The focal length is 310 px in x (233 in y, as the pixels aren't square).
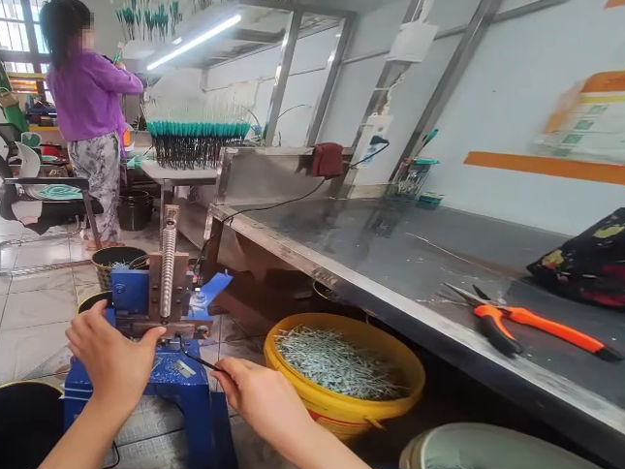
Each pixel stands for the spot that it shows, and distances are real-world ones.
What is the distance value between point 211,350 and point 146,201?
148.2 cm

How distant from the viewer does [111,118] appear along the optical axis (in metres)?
1.36

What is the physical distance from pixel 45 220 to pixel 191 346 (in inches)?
53.11

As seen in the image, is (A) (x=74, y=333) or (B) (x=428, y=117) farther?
(B) (x=428, y=117)

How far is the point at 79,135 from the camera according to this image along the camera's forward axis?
1277mm

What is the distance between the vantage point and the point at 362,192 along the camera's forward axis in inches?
49.19

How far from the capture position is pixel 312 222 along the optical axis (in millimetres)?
1169

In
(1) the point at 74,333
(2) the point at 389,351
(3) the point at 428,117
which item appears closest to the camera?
(1) the point at 74,333

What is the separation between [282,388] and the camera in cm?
31.7

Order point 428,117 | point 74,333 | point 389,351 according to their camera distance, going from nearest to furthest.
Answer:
point 74,333 → point 389,351 → point 428,117

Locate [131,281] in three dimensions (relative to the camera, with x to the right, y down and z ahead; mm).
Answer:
(-210, 76, 337)

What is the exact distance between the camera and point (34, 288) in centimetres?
107.1

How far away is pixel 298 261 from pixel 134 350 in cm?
39.4

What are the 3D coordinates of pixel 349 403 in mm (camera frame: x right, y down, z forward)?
(69, 431, 665)

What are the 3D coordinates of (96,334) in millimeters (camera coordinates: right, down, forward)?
(-208, 140, 261)

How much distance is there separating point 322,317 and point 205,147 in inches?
38.10

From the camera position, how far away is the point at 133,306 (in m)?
0.35

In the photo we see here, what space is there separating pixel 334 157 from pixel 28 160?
4.378 ft

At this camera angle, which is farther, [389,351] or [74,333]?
[389,351]

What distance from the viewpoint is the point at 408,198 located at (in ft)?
4.20

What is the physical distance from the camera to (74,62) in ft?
3.67

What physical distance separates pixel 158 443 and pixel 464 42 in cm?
159.3
